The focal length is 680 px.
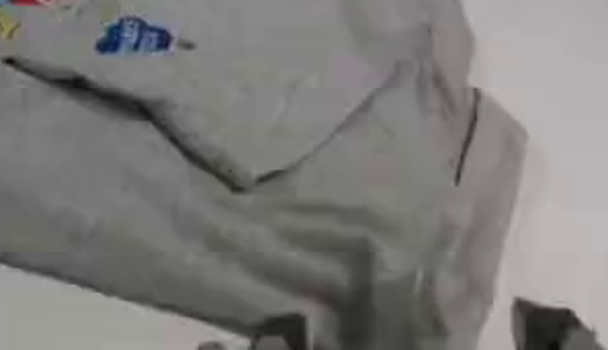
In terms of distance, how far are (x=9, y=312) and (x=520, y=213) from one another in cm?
23.7

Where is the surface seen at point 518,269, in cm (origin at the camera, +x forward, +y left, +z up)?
(31.6, -10.4, -4.5)

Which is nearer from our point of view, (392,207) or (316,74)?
(392,207)

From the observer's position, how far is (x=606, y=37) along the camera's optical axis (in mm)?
539

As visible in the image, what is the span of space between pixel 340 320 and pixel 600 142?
0.250m

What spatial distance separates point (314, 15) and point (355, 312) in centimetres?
22.0

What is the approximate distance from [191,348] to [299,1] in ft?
0.828

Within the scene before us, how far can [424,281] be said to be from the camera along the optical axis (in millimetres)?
268

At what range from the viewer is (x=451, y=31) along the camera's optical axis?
0.445 meters

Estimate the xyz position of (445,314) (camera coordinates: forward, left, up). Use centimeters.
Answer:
(27.3, -5.8, -5.7)

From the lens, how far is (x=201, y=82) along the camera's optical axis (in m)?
0.340

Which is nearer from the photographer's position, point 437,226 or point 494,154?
point 437,226

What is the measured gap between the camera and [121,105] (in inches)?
12.63

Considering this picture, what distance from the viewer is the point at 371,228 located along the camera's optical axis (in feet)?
0.934

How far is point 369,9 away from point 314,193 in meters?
0.192

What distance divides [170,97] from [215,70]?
4.0 centimetres

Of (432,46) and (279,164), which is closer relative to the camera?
(279,164)

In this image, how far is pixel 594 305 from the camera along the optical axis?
311 mm

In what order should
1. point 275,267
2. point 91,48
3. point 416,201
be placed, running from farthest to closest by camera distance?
point 91,48 → point 416,201 → point 275,267

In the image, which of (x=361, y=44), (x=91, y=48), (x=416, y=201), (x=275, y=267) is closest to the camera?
(x=275, y=267)

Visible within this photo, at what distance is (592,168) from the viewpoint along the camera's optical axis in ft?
1.293

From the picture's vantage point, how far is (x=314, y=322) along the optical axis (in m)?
0.261

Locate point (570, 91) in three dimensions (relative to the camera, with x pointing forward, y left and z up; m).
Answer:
(0.456, -0.187, 0.059)
